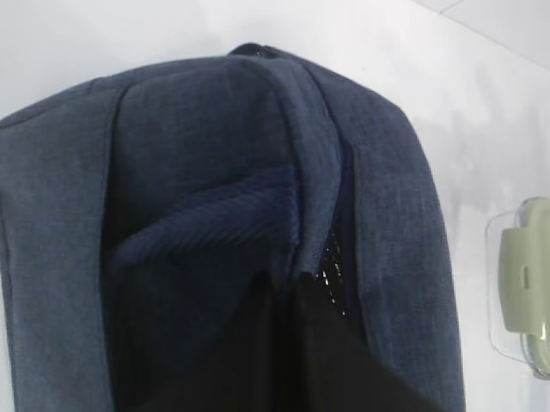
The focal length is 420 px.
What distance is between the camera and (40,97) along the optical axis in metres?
0.269

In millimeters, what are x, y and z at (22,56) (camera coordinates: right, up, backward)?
(-158, 85, -267)

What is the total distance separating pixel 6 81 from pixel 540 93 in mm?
714

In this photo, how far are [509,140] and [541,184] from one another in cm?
9.5

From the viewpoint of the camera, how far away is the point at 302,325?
0.288 feet

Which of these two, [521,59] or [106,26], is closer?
[106,26]

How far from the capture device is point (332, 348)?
80 millimetres

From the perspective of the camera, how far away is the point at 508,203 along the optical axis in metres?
0.562

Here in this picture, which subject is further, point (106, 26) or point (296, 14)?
point (296, 14)

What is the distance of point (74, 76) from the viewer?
0.927ft

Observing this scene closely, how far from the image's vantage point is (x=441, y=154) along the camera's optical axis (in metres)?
0.498

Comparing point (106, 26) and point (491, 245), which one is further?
point (491, 245)

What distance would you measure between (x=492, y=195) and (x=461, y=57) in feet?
0.600

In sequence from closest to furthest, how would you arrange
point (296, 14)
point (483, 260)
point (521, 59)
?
point (296, 14), point (483, 260), point (521, 59)

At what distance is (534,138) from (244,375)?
2.266 feet

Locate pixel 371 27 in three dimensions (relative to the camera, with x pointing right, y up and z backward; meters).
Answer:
(0.105, 0.180, -0.463)

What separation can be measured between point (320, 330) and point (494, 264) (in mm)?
510

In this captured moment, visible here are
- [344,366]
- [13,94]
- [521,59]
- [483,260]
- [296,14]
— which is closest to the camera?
[344,366]

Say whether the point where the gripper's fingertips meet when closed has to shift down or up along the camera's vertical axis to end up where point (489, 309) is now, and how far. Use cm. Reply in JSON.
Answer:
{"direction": "down", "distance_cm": 10.7}

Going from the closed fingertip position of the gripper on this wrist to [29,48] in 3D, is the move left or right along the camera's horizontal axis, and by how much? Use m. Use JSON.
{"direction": "left", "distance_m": 0.158}

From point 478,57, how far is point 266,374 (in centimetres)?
61.8

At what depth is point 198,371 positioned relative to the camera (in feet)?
0.238

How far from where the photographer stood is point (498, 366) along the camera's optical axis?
1.628ft

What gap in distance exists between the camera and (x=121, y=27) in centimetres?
30.6

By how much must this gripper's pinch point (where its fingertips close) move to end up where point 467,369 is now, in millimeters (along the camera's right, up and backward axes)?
(206, -161, -342)

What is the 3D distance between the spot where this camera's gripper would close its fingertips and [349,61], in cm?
36.4

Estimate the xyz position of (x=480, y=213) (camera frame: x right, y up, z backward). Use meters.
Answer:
(0.253, -0.026, -0.524)
